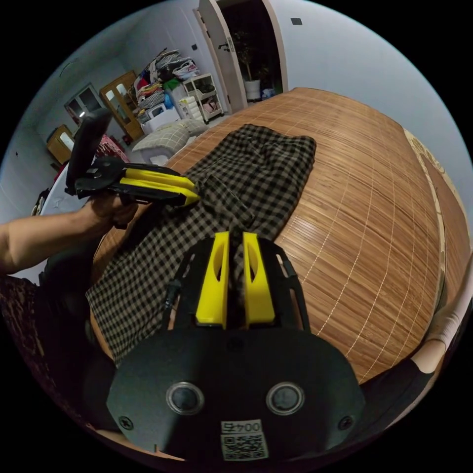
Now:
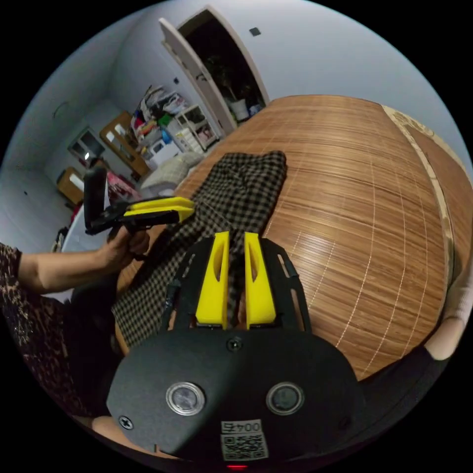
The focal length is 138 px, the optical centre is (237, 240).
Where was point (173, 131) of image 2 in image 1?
[177, 96]
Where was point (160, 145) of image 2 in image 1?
[160, 109]
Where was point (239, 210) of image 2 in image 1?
[260, 193]
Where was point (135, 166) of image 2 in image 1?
[129, 128]
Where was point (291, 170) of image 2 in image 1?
[317, 161]
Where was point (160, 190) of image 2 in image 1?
[153, 155]
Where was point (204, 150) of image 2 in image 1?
[206, 122]
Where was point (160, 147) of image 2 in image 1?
[159, 112]
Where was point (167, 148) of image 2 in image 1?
[167, 113]
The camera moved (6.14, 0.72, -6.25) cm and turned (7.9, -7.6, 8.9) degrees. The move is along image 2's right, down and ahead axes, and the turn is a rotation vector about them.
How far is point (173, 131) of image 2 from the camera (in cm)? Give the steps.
In image 1: (177, 96)
Lens distortion: too large to triangulate
Estimated depth: about 207.2 cm
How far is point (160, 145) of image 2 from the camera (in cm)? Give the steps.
In image 1: (160, 109)
Lens distortion: too large to triangulate
Estimated depth: about 212.4 cm
